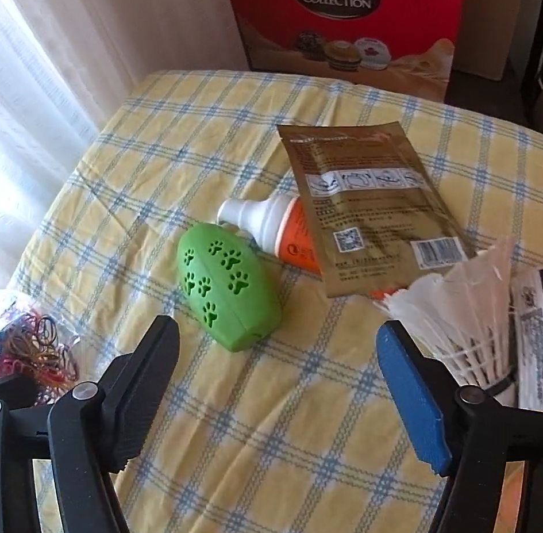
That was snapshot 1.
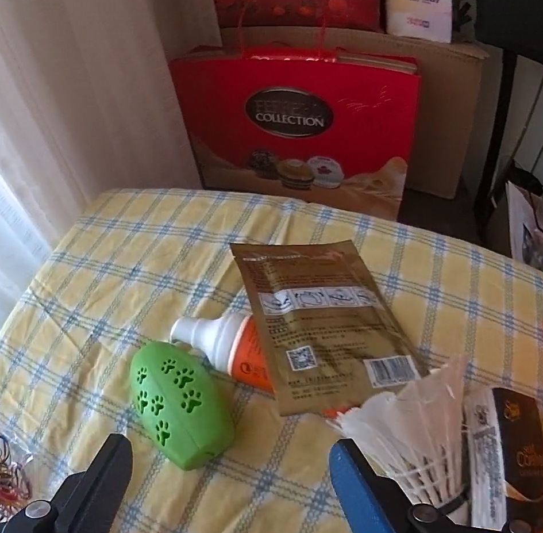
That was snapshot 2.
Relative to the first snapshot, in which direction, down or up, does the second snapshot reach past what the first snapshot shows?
up
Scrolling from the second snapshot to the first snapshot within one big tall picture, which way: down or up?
down
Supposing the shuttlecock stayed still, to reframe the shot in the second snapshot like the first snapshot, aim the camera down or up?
down
